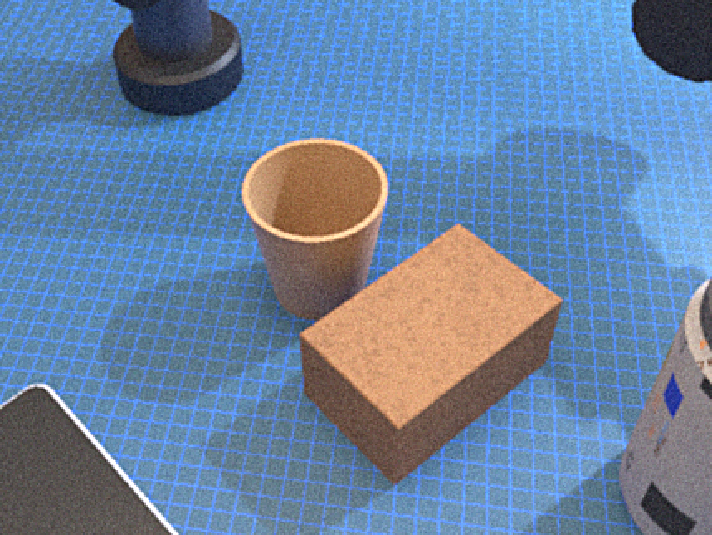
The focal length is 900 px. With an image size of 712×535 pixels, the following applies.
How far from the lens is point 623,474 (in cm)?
43.8

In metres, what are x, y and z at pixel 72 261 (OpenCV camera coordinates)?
(-0.174, -0.003, 0.538)

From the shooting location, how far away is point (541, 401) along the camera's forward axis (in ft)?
1.57

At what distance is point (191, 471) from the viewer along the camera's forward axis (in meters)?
0.45

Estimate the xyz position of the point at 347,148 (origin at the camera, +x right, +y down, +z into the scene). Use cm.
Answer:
(-0.5, -6.4, 48.7)

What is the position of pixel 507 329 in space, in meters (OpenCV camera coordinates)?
(0.070, 0.029, 0.440)

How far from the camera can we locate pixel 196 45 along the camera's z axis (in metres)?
0.61

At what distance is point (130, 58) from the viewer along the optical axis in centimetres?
61.2

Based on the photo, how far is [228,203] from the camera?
1.869 ft

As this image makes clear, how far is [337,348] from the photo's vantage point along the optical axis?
43.2 centimetres

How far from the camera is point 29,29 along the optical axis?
2.288 ft

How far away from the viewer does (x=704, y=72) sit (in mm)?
509
